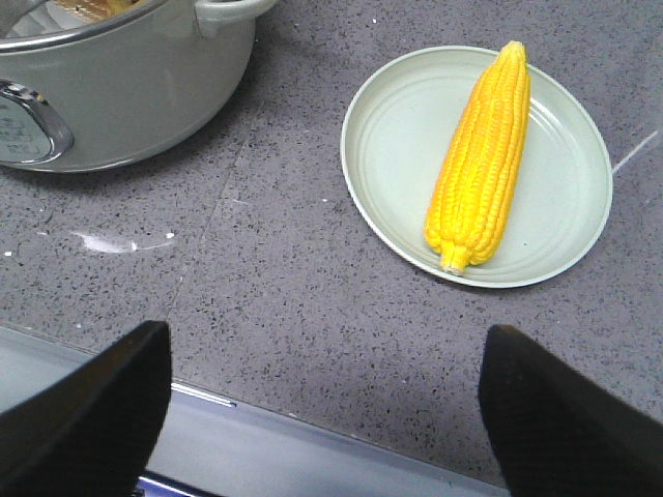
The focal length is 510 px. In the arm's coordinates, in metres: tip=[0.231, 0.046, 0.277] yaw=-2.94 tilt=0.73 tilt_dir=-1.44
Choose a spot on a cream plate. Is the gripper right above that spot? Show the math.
Cream plate: pixel (404, 114)
Going straight down, the gripper lands at: (300, 401)
Error right in the picture ≈ 0.072 m
Error up in the picture ≈ 0.212 m
Picture right, in the arm's axes = (cos(yaw), sin(yaw)) = (cos(-2.94), sin(-2.94)) = (-0.980, -0.200)
Picture up, in the arm's axes = (-sin(yaw), cos(yaw)) = (0.200, -0.980)
Move = error right × picture right + error up × picture up = 0.072 × (-0.980, -0.200) + 0.212 × (0.200, -0.980) = (-0.028, -0.222) m
Goal = tip + move = (0.231, 0.046) + (-0.028, -0.222) = (0.203, -0.176) m
Length of the move = √((-0.028)² + (-0.222)²) = 0.224 m
Lined up (within 0.02 m)? 0.224 ≥ 0.02, so no
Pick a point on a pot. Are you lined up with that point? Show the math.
Pot: pixel (109, 92)
Going straight down, the gripper lands at: (300, 401)
Error right in the picture ≈ -0.112 m
Error up in the picture ≈ 0.152 m
Picture right, in the arm's axes = (cos(yaw), sin(yaw)) = (cos(-2.94), sin(-2.94)) = (-0.980, -0.200)
Picture up, in the arm's axes = (-sin(yaw), cos(yaw)) = (0.200, -0.980)
Move = error right × picture right + error up × picture up = -0.112 × (-0.980, -0.200) + 0.152 × (0.200, -0.980) = (0.140, -0.127) m
Goal = tip + move = (0.231, 0.046) + (0.140, -0.127) = (0.371, -0.081) m
Length of the move = √(0.140² + (-0.127)²) = 0.189 m
Lined up (within 0.02 m)? 0.189 ≥ 0.02, so no
